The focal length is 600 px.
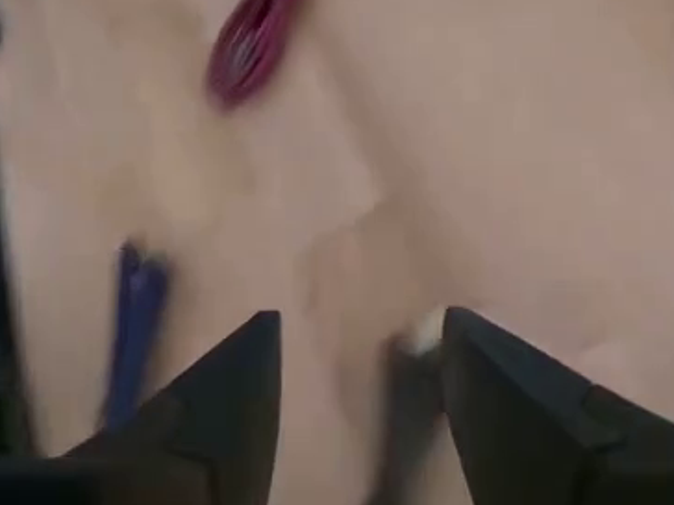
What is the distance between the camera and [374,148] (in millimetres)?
237

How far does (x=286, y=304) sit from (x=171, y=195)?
0.083m

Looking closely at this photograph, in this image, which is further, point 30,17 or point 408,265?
point 30,17

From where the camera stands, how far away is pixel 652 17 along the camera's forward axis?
204 mm

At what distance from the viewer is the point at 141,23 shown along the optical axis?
31.4 centimetres

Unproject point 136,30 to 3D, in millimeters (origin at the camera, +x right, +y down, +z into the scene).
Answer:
(-108, -119, 314)

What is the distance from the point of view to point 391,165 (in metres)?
0.232

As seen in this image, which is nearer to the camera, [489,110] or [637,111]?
[637,111]

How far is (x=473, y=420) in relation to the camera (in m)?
0.093

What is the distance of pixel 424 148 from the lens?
8.98 inches

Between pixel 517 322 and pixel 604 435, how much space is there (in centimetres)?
13.8

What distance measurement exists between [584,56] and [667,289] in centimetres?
8.5

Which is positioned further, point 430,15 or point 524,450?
point 430,15

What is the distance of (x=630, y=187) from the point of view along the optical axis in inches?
7.68

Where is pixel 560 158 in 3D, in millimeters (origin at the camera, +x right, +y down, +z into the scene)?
(75, -32, 206)

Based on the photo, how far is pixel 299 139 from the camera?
25.3cm

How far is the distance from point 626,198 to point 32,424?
267 millimetres
